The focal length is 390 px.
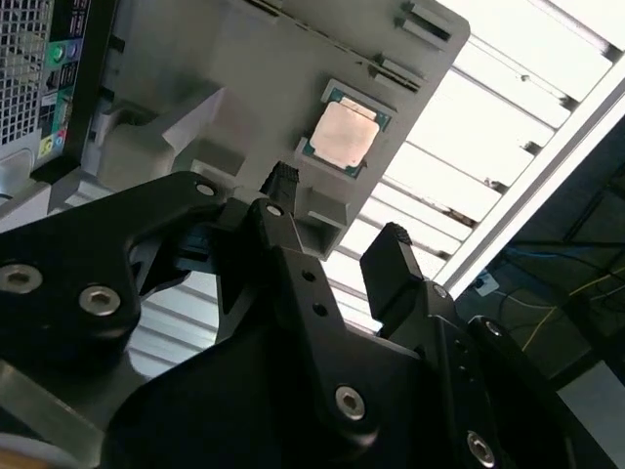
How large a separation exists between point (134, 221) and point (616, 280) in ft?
5.29

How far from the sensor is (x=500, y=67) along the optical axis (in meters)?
0.28

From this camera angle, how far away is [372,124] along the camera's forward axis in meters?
0.28

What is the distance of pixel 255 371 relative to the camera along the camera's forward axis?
0.233 ft

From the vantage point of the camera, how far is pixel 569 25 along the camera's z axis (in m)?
0.27

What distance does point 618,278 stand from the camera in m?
1.28

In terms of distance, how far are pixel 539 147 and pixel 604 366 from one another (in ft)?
5.37

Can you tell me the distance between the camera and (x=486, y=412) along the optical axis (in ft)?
0.25

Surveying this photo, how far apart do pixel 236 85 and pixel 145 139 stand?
130mm

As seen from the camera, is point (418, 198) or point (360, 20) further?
point (418, 198)

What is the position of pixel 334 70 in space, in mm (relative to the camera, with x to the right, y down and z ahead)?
(17, -116, 279)

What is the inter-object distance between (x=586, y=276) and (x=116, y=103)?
1464mm

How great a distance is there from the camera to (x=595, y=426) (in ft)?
4.82

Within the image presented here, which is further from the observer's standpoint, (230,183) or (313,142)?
(230,183)

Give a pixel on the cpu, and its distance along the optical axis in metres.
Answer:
[344,135], 0.288 metres

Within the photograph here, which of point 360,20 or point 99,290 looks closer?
point 99,290

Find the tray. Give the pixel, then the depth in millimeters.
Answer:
(245,78), 283 millimeters

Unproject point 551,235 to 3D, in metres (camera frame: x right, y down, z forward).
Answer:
(0.756, 0.013, 1.207)

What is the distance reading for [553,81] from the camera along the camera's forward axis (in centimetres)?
28.4
